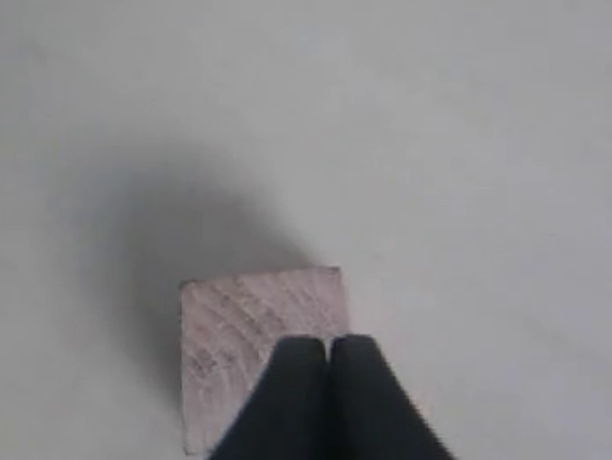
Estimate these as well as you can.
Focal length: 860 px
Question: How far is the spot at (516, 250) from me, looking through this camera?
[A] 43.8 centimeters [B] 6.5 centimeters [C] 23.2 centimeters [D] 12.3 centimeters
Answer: [C]

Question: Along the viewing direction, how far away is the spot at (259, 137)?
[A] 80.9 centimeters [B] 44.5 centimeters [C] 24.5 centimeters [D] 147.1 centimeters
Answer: [C]

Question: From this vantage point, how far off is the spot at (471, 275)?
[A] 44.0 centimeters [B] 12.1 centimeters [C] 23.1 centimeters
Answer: [C]

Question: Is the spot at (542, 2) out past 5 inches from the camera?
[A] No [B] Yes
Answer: [B]

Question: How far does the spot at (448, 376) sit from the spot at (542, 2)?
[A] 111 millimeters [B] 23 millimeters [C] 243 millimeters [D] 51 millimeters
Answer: [A]

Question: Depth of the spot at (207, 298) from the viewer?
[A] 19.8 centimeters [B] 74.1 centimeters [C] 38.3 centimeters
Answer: [A]

